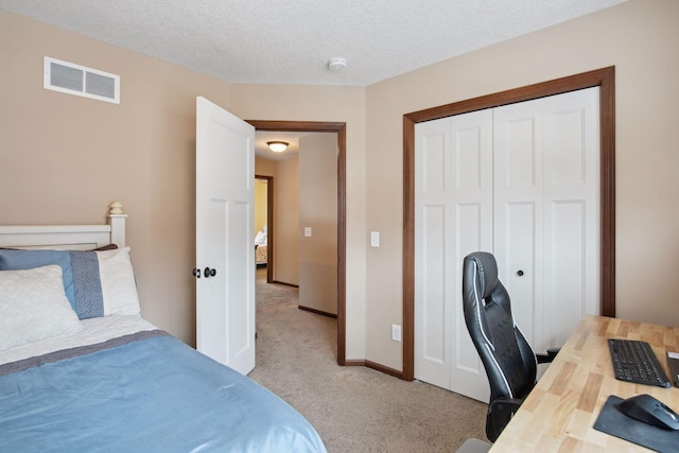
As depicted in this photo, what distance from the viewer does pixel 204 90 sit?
8.85 feet

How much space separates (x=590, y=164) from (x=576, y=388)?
4.75 feet

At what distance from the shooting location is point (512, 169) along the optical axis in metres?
2.14

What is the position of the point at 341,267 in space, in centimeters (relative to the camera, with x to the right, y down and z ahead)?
(1, 37, 288)

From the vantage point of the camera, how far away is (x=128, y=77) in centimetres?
230

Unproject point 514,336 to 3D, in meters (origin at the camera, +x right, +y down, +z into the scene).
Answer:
(0.76, 0.48, 1.42)

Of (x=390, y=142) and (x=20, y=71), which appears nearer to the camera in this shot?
(x=20, y=71)

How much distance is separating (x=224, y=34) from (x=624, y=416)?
2.56 meters

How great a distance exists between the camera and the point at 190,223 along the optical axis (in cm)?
263

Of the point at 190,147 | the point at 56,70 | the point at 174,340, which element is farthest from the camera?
the point at 190,147

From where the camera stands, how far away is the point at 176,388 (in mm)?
1007

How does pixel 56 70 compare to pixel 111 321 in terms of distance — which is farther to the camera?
pixel 56 70

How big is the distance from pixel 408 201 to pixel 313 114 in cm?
113

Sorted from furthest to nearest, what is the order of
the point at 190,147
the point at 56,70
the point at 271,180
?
the point at 271,180
the point at 190,147
the point at 56,70

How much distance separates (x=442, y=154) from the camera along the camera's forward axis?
2.44m

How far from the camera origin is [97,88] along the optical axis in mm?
2164

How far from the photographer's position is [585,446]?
0.69 m

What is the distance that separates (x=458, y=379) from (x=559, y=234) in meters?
1.23

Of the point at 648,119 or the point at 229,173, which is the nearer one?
the point at 648,119

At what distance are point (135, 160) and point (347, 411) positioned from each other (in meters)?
2.29

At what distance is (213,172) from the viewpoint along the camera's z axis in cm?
228

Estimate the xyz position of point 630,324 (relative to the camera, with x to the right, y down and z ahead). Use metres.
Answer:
(1.42, 0.48, 1.58)

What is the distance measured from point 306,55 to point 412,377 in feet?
8.44
